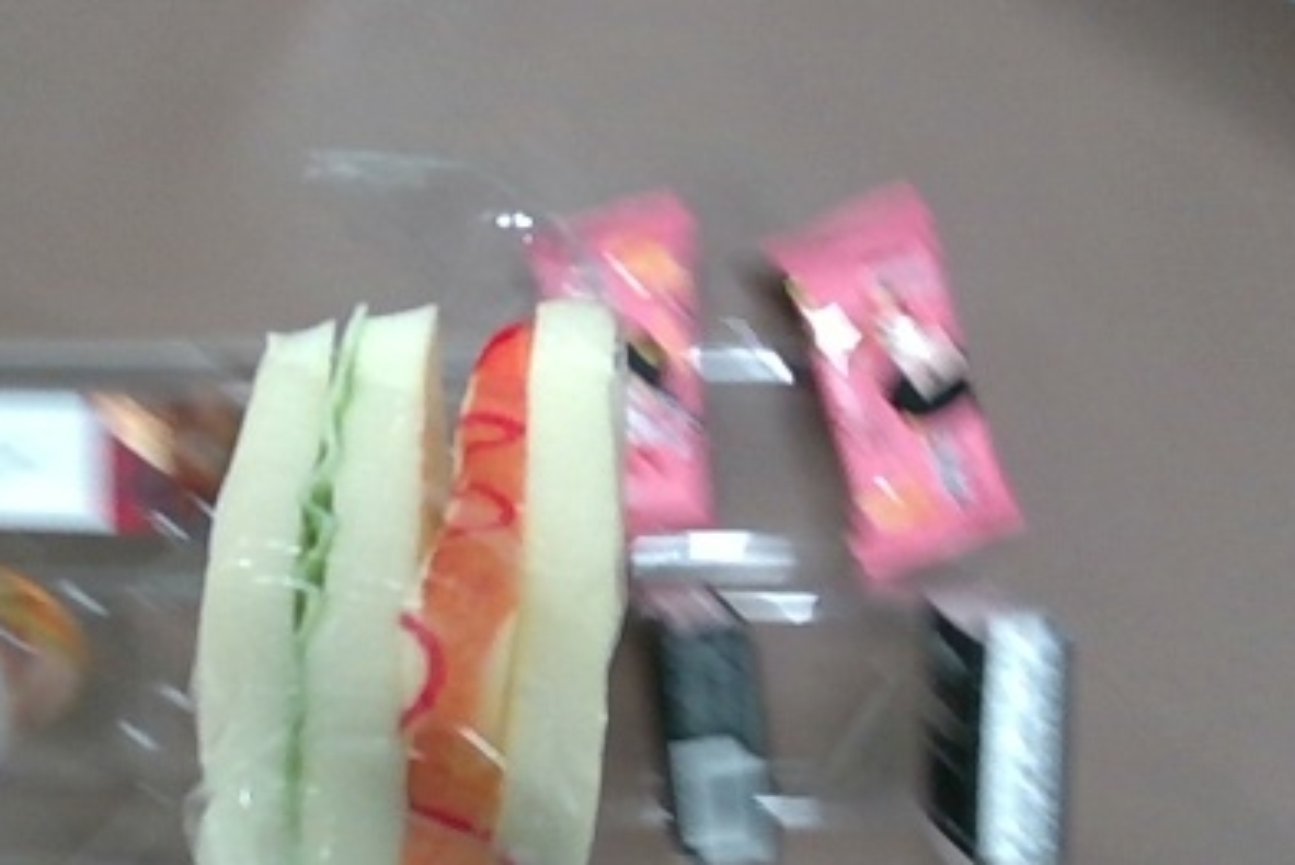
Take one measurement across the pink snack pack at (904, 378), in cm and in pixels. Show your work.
True size ≈ 4.9 cm
Edge pixels: (824, 402), (963, 361)
Apparent size = √((963 − 824)² + (402 − 361)²) = 145 px
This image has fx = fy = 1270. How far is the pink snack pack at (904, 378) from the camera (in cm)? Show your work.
Distance from the camera = focal length × true size ÷ apparent size = 1270 × 4.9 ÷ 145 = 42.9 cm
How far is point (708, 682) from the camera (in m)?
0.37
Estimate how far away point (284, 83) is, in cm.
50.9
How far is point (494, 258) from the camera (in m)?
0.51
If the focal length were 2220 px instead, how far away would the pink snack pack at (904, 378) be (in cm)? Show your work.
Distance from the camera = focal length × true size ÷ apparent size = 2220 × 4.9 ÷ 145 = 75.0 cm
